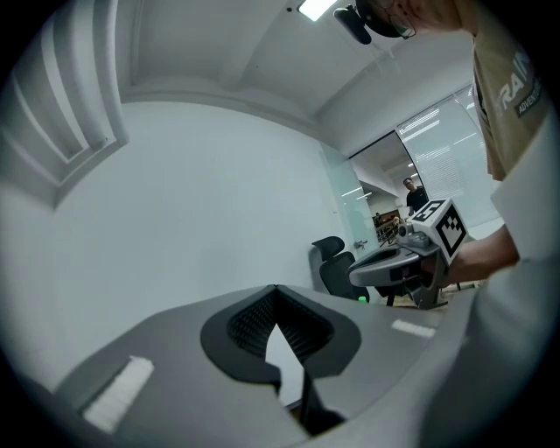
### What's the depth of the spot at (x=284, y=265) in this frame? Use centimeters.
The depth is 90.0 cm.

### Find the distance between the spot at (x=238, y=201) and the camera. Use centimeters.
Estimated at 83.2 cm.

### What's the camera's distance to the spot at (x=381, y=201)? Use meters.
About 5.671 m.

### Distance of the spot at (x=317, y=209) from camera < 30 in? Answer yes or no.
no

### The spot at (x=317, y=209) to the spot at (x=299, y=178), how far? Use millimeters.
The distance is about 348 mm.

